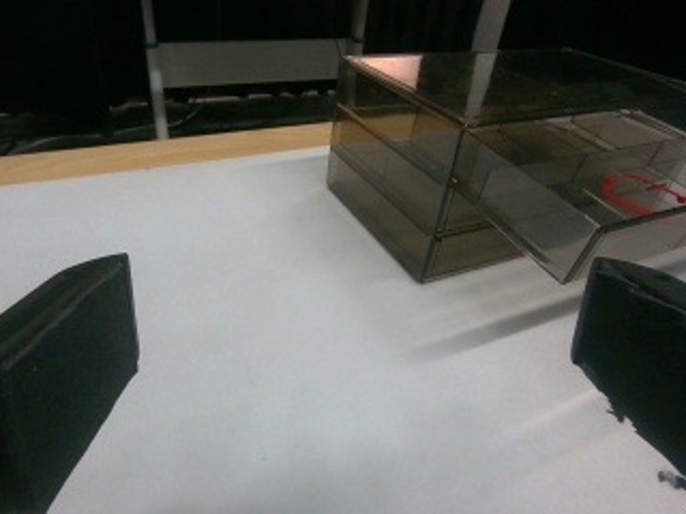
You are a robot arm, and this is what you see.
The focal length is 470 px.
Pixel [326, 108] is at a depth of 219.0 cm.
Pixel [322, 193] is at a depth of 37.5 cm.
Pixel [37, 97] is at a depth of 150.8 cm.
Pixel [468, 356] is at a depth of 25.5 cm.
